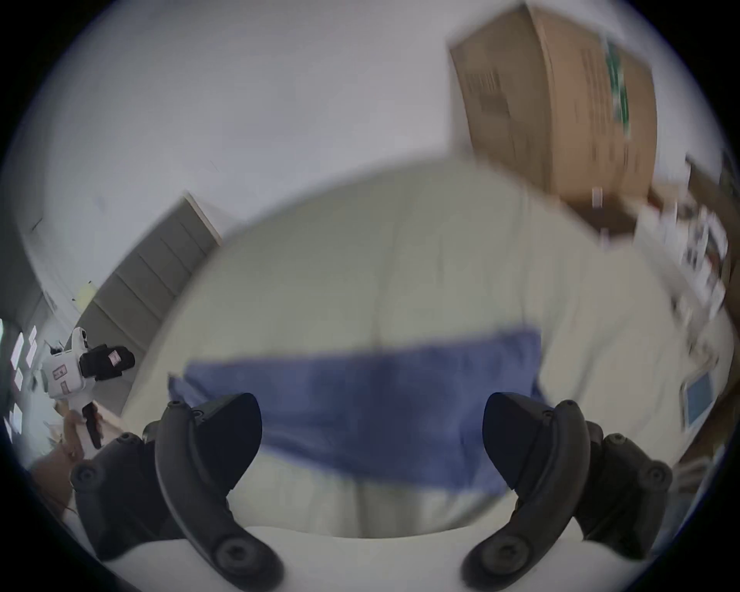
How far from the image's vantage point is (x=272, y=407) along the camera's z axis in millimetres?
292

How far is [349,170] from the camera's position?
0.929 m

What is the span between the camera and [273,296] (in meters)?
0.491

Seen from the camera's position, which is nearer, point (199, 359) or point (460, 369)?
point (460, 369)

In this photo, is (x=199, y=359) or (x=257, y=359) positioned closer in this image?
(x=257, y=359)

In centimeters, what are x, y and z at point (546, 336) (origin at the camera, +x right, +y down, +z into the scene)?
(24.3, 5.5, 23.5)

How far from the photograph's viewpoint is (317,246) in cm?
58.5

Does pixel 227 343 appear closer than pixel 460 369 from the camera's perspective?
No

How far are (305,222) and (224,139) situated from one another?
0.724 metres

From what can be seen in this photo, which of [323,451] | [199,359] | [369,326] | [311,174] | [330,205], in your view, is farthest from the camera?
[311,174]

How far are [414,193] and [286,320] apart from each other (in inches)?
20.71

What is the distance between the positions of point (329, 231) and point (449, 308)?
0.441 metres

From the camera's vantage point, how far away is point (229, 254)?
878 mm

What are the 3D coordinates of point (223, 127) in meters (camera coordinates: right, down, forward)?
(-0.723, -0.836, 0.703)

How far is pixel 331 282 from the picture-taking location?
45.4cm

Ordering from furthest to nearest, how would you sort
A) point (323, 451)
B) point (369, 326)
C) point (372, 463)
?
point (369, 326)
point (323, 451)
point (372, 463)

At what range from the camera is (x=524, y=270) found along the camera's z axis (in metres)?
0.314

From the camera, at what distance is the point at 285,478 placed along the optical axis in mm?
214

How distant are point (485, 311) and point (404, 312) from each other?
127 mm

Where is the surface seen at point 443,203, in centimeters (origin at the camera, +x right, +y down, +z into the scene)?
(19.9, -24.9, 53.3)

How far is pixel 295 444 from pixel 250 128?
120.9 centimetres

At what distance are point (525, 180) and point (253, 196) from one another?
1228 mm

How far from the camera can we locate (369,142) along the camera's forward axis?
827 millimetres
